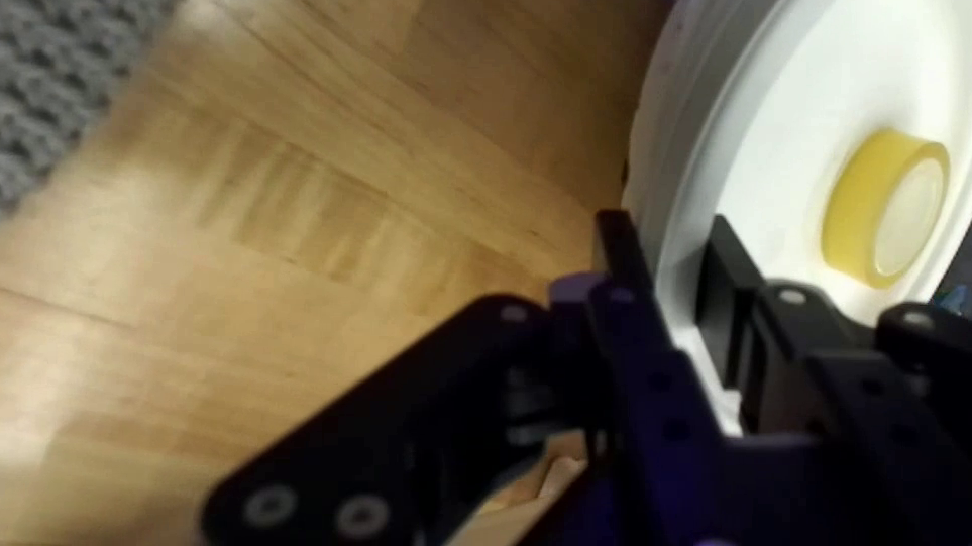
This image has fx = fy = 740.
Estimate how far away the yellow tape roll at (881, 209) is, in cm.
21.3
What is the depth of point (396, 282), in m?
0.203
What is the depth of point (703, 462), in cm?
8.1
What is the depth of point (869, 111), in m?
0.208
